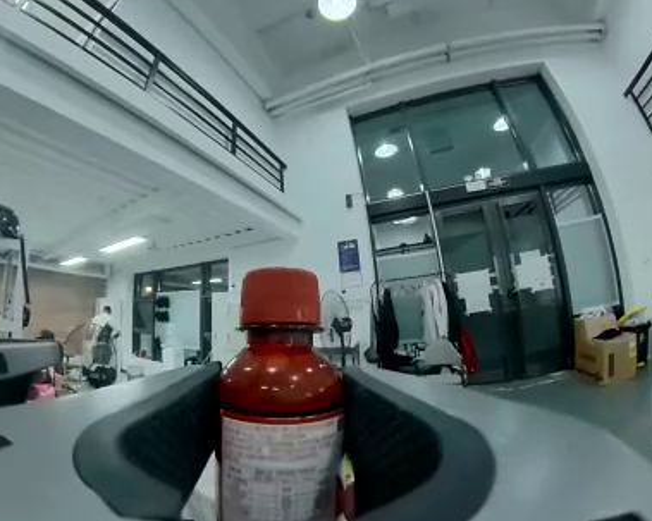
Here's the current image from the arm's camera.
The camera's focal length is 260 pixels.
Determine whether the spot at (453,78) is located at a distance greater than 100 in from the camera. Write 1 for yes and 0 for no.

1

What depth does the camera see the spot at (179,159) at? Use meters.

1.983 m

